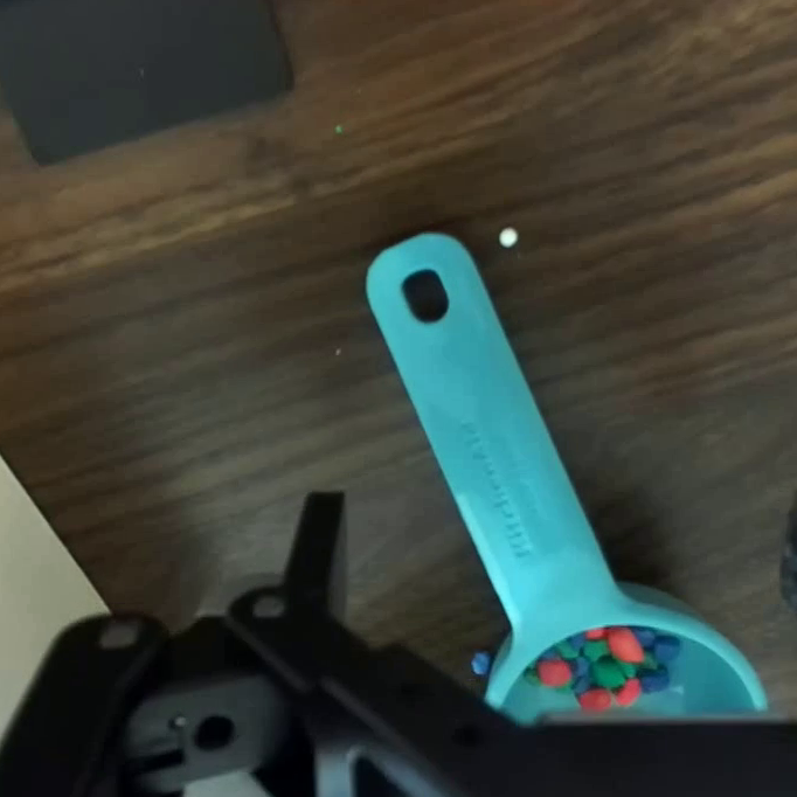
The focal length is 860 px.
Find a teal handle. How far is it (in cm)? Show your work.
Position in the image: (455, 357)
Edges: (403, 242), (560, 599)
Apparent size = sqrt((560 - 403)^2 + (599 - 242)^2) = 390 px
Real size: about 7.8 cm
Distance from the camera = focal length * real size / apparent size = 860 * 7.8 / 390 = 17.2 cm
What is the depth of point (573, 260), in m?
0.171
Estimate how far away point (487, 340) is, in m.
0.166
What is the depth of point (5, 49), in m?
0.150
